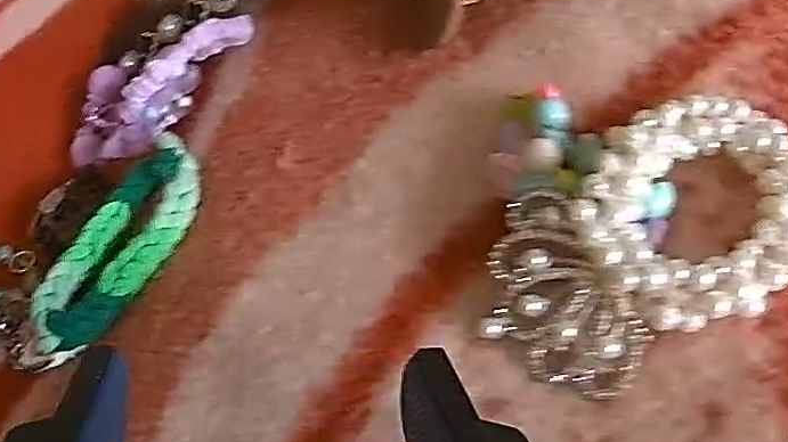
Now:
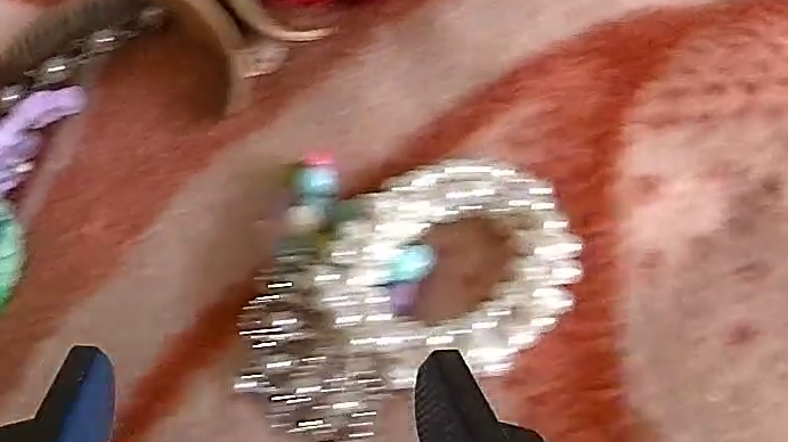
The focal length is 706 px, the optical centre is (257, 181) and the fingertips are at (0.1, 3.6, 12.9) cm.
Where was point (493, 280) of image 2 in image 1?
[747, 219]
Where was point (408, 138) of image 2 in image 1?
[632, 74]
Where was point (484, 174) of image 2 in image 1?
[727, 111]
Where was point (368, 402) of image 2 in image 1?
[634, 345]
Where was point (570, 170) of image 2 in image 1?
out of view
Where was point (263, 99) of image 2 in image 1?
[470, 31]
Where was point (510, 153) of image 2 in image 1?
[739, 93]
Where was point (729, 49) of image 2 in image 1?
out of view
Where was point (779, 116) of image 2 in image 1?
out of view
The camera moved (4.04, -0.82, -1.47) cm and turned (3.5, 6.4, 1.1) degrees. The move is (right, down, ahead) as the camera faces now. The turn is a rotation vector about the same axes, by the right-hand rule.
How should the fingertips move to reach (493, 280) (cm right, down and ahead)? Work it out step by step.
In image 1: (747, 219)
Lens distortion: too large to triangulate
Estimated depth ≈ 15.9 cm
Right of the camera ≈ 5.6 cm
Down from the camera ≈ 2.3 cm
From the fingertips = (right, down, depth) − fingertips = (5.6, 2.3, 15.9) − (0.1, 3.6, 12.9) = (5.5, -1.3, 3.0) cm
Between the fingers? no
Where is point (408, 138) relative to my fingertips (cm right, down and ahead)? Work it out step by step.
In image 1: (632, 74)
Lens distortion: too large to triangulate
Estimated depth ≈ 20.3 cm
Right of the camera = (x − centre x) × depth ÷ focal length = (408 − 257) × 20.3 ÷ 706 = 4.3 cm
Down from the camera = (y − centre y) × depth ÷ focal length = (138 − 181) × 20.3 ÷ 706 = -1.2 cm
From the fingertips = (right, down, depth) − fingertips = (4.3, -1.2, 20.3) − (0.1, 3.6, 12.9) = (4.2, -4.8, 7.4) cm
Between the fingers? no
